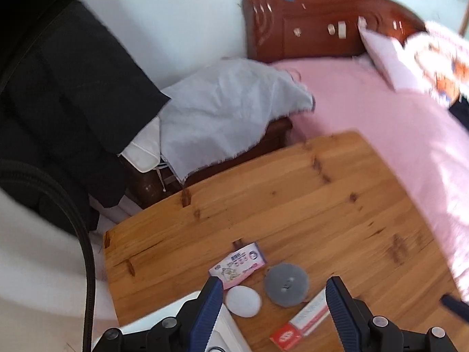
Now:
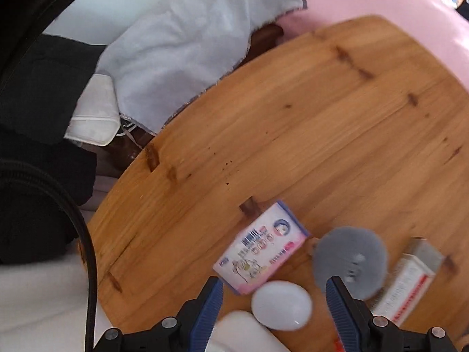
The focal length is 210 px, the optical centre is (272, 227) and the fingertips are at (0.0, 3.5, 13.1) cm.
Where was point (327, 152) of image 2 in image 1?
[288, 223]
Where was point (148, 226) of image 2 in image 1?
[172, 239]
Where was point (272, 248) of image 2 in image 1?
[245, 265]
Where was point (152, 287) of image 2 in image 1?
[161, 277]
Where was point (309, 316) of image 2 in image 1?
[258, 312]
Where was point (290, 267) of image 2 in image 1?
[253, 279]
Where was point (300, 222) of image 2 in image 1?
[264, 256]
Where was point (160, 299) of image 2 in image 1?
[164, 285]
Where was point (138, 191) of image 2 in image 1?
[172, 215]
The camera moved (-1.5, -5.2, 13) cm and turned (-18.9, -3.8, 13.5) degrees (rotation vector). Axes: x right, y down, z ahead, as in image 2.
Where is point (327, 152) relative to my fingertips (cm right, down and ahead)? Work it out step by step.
Match in image 1: (288, 223)
Lens distortion: too large to triangulate
Estimated depth: about 16.2 cm
Right of the camera: about 4.5 cm
Down from the camera: about -6.1 cm
Offset = (right, down, depth) - fingertips = (4.5, -6.1, 16.2) - (0.0, 3.5, 13.1) = (4.5, -9.6, 3.1) cm
Between the fingers? no
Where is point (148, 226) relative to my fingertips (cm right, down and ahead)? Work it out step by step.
Match in image 1: (172, 239)
Lens distortion: too large to triangulate
Estimated depth: about 20.1 cm
Right of the camera: about -13.5 cm
Down from the camera: about 0.0 cm
Offset = (right, down, depth) - fingertips = (-13.5, 0.0, 20.1) - (0.0, 3.5, 13.1) = (-13.5, -3.5, 7.0) cm
Between the fingers? no
